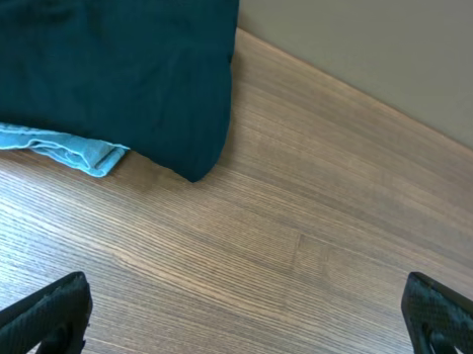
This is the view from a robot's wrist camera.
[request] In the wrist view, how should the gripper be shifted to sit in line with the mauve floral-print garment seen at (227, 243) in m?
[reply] No mauve floral-print garment in this image.
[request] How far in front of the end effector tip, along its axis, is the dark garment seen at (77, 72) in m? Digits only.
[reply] 0.212
